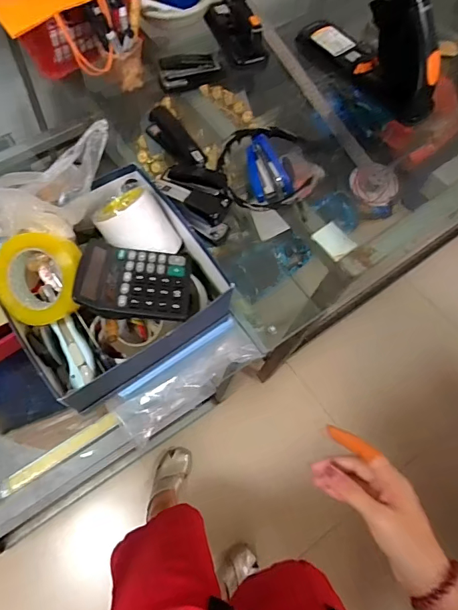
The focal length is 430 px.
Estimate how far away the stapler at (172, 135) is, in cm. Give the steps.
Edges: (151, 109), (204, 167)
True span ~ 14.0 cm
Span in the image = sqrt((204 - 151)**2 + (167 - 109)**2) = 79 px
Distance = focal length * true span / span in the image = 430 * 14.0 / 79 = 76.2 cm
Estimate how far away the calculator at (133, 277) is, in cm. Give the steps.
Edges: (76, 274), (191, 295)
True span ~ 15.5 cm
Span in the image = sqrt((191 - 76)**2 + (295 - 274)**2) = 117 px
Distance = focal length * true span / span in the image = 430 * 15.5 / 117 = 57.0 cm
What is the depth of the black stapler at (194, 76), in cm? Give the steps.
Edges: (158, 78), (222, 67)
True span ~ 13.1 cm
Span in the image = sqrt((222 - 158)**2 + (78 - 67)**2) = 65 px
Distance = focal length * true span / span in the image = 430 * 13.1 / 65 = 86.7 cm
